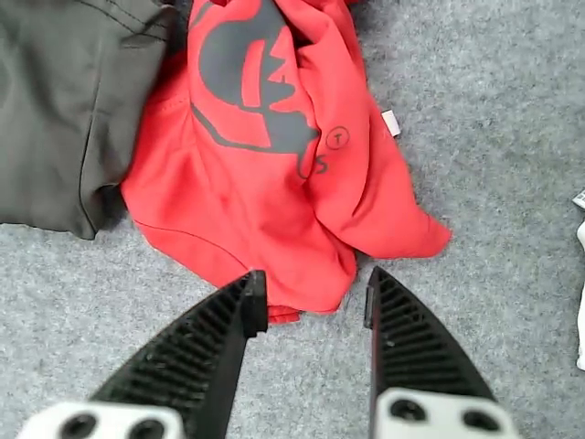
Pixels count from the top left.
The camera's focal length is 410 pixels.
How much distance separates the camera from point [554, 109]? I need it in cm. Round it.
22 cm.
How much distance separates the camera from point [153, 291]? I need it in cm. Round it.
27 cm.
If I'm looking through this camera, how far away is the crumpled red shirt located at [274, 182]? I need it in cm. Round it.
19 cm.
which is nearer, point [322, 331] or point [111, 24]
Point [111, 24].
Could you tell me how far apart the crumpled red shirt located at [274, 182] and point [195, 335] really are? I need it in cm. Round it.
10 cm.
